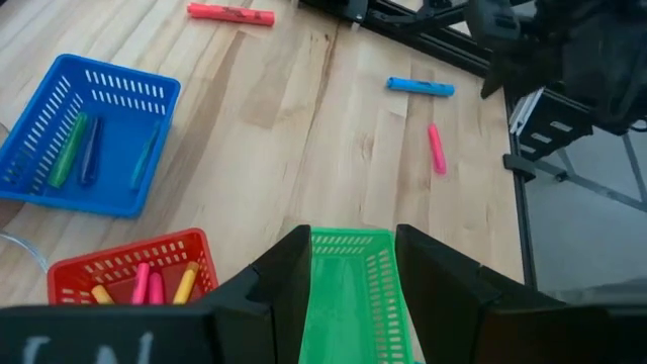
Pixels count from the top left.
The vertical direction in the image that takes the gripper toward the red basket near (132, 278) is down.
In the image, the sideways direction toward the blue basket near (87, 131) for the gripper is left.
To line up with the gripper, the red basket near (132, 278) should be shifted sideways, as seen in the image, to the right.
